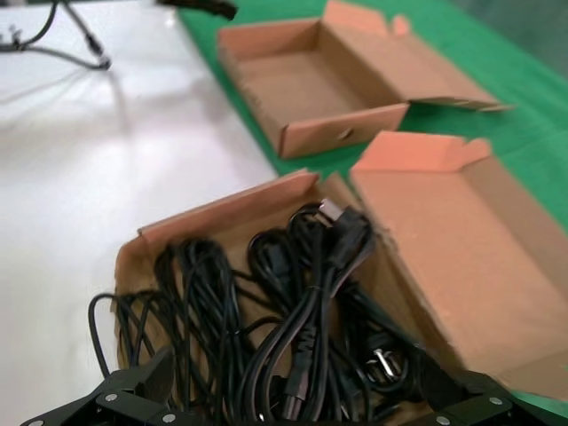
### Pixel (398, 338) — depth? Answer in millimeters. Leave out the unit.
256

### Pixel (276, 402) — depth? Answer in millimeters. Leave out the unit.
232

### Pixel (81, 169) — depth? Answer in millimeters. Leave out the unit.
411

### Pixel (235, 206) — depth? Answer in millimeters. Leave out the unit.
332

